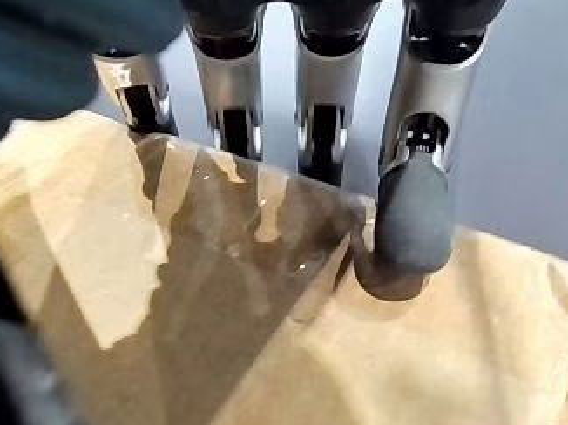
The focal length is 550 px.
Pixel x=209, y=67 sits 4.9 in from the camera.
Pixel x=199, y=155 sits 5.2 in from the camera.
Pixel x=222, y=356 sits 4.2 in from the camera.
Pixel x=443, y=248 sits 4.1 in from the camera.
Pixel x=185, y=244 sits 5.1 in from the camera.
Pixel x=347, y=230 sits 4.8 in from the camera.
